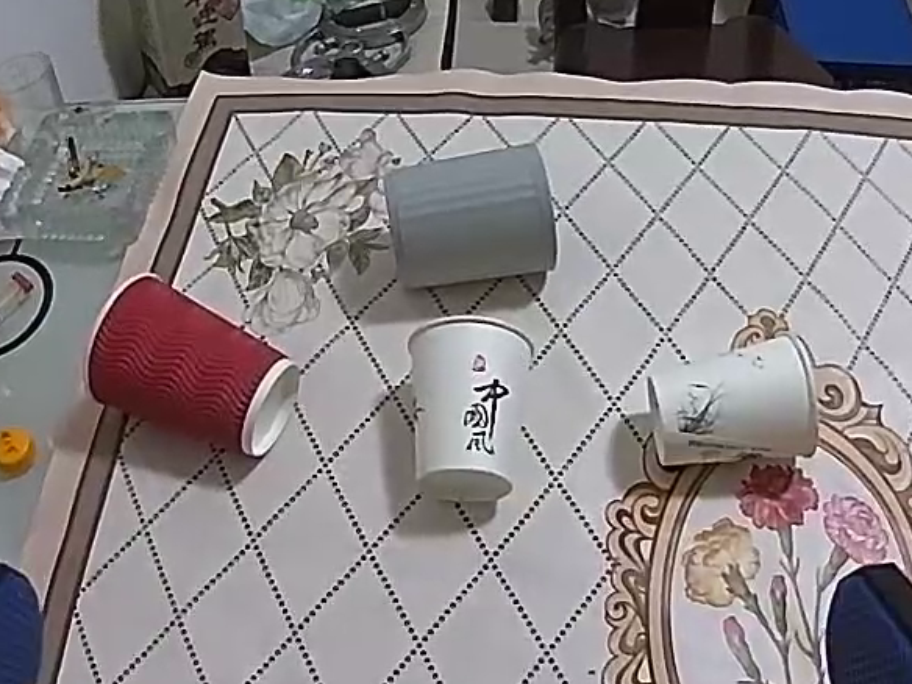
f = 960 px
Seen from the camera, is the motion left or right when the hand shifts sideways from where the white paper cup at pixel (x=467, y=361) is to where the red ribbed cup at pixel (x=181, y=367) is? left
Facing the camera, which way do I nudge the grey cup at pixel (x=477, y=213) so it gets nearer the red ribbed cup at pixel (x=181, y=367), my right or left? right
